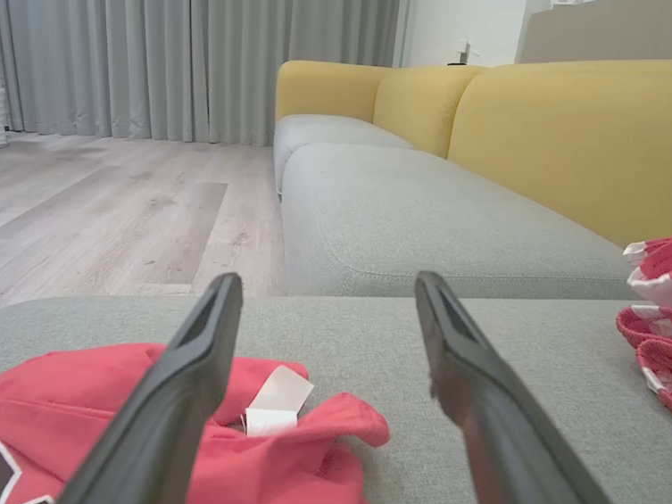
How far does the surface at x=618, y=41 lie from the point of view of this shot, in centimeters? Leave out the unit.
128.2
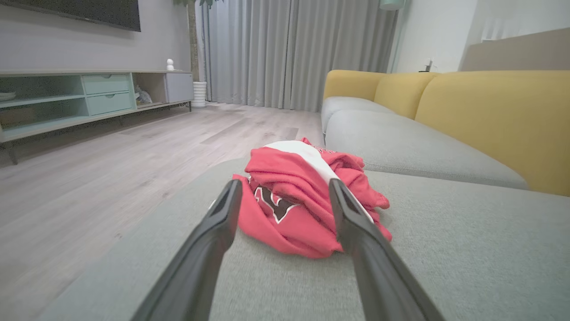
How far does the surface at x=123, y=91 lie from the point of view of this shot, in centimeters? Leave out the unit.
181.8
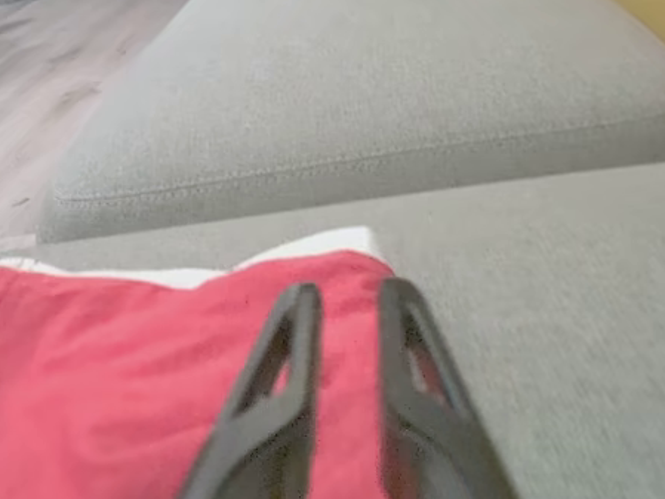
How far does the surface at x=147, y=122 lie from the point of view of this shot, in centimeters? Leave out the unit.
61.5
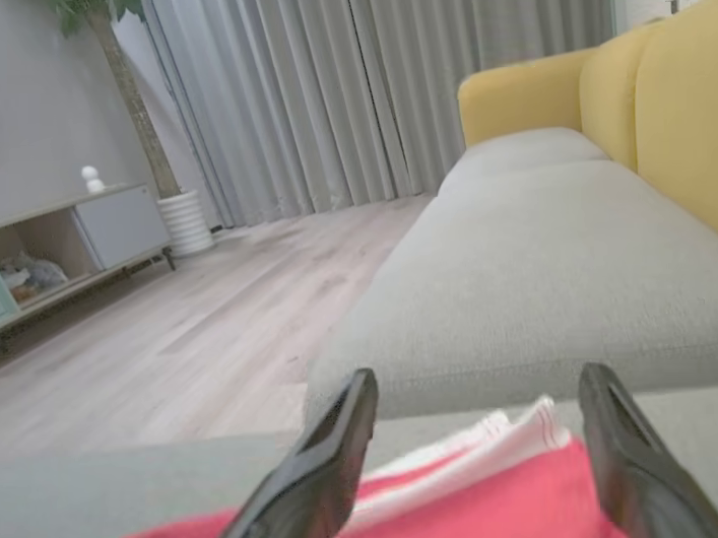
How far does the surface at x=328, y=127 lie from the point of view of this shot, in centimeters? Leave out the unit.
379.1
